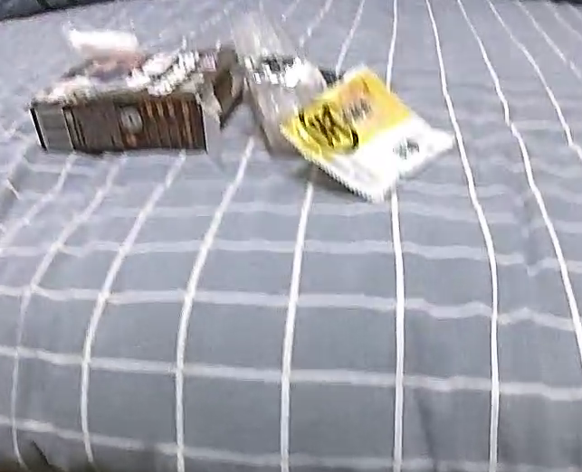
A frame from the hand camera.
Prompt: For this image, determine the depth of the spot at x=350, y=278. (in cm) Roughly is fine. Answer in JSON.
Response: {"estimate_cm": 26}

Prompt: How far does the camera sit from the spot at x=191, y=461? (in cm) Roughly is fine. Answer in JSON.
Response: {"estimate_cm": 23}

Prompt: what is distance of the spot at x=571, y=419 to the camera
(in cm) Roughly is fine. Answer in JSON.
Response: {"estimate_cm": 21}

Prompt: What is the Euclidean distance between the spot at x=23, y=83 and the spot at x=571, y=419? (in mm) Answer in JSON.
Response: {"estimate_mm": 659}

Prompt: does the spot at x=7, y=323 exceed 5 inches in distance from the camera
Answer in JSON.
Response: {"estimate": true}

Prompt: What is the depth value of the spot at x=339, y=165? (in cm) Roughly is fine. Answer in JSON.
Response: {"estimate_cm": 34}

